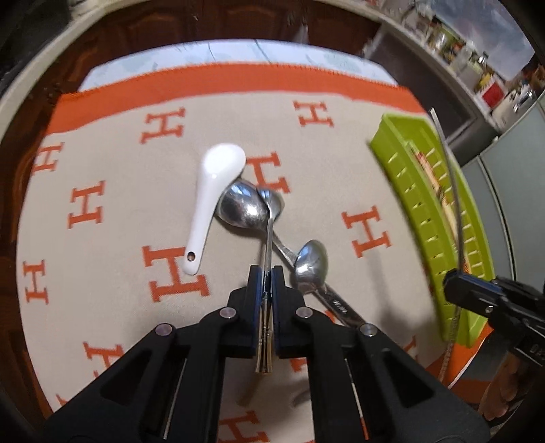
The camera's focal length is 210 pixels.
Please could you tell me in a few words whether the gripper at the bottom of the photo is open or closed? Nearly closed, around a spoon handle
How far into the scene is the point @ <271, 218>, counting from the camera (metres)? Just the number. 0.161
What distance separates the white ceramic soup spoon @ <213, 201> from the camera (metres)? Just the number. 0.156
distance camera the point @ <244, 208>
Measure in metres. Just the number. 0.161
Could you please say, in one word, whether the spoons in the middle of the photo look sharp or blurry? Sharp
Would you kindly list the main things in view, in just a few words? Spoons, patterned cloth, green container, black gripper
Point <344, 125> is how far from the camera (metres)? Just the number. 0.236
